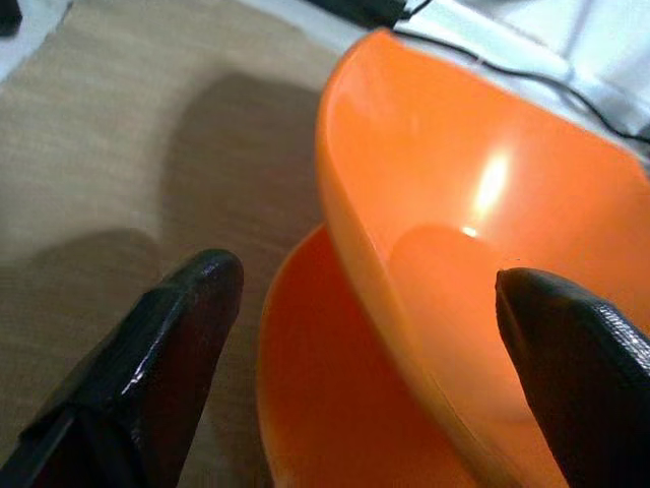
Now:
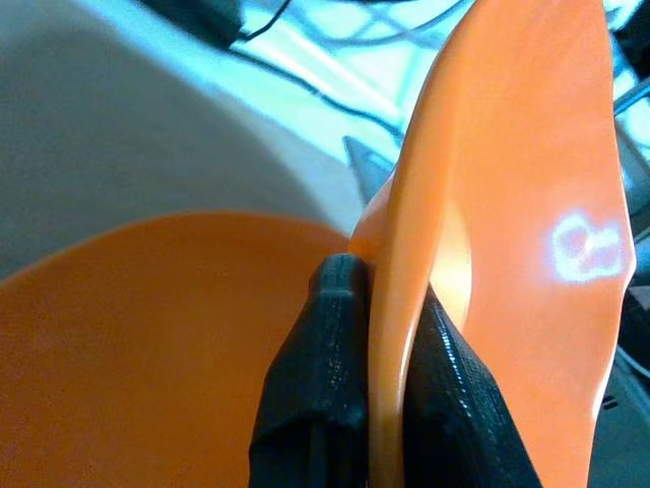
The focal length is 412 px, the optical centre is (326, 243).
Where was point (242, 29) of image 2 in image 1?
[405, 8]
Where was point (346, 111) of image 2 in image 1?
[508, 74]
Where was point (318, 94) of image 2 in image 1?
[478, 60]
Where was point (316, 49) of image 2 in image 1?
[474, 13]
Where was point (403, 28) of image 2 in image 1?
out of view
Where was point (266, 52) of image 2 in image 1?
[428, 27]
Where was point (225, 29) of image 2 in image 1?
[389, 13]
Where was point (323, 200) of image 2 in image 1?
hidden
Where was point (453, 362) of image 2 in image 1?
on the gripper
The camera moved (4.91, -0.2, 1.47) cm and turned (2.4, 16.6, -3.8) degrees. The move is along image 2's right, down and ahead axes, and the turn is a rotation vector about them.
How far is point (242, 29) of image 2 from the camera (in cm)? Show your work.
In image 1: (405, 8)
Lens distortion: small
With the camera's turn undone = (405, 8) rotated by (-2.4, -16.6, 3.8) degrees = (298, 36)
Parallax in x = 298 − 242 = 56 px
Pixels from centre = 298 − 326 = -28 px
Depth = (focal length × move right − pixels from centre × move ahead) / parallax = (412 × 4.91 − (-28) × 1.47) / 56 = (2022.92 − (-41.16)) / 56 = 2064.08 / 56 = 36.9 cm
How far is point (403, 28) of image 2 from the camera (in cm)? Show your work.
In image 1: out of view, so can't triangulate
Estimated depth ≈ 43.3 cm
